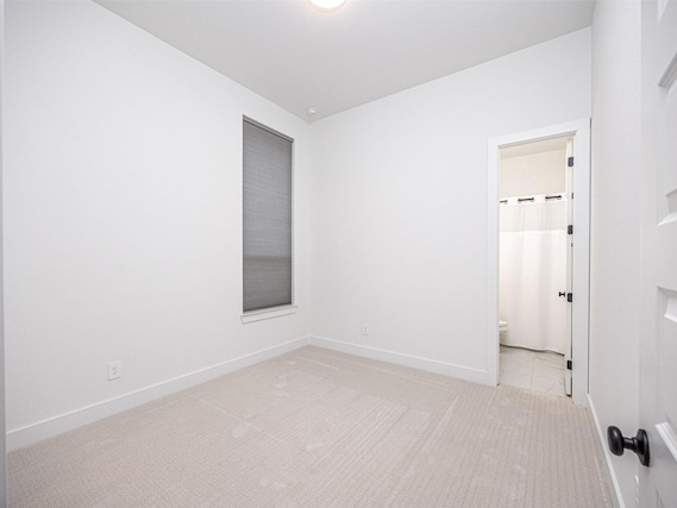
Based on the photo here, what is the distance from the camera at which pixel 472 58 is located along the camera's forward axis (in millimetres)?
2590

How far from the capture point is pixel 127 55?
220cm

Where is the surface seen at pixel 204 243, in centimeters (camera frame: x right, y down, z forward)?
(-120, -9, 269)

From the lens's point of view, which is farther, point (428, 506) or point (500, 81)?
point (500, 81)

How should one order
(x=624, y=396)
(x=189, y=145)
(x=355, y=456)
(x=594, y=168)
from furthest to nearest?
(x=189, y=145), (x=594, y=168), (x=355, y=456), (x=624, y=396)

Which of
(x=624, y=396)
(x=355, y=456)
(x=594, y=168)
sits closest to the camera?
(x=624, y=396)

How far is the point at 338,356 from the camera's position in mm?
3371

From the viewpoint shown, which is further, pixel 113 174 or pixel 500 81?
pixel 500 81

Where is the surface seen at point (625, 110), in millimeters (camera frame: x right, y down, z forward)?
(1218, -611, 1278)

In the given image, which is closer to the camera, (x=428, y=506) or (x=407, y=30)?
(x=428, y=506)

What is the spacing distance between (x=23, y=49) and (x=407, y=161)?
9.42 feet

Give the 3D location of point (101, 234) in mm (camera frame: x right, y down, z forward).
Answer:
(-1628, -130, 2064)

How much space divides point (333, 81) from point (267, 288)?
2.24 m

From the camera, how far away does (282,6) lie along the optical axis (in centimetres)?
206

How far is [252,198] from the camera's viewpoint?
3.19 meters

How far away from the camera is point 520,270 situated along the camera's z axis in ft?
12.9

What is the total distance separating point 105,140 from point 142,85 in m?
0.56

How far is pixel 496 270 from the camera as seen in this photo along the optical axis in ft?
8.47

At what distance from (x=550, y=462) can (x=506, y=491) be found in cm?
40

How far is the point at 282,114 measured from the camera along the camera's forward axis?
11.4 ft

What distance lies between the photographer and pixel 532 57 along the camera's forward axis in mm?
2433

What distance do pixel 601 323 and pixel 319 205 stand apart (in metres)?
2.85

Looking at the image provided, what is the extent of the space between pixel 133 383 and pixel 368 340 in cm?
215
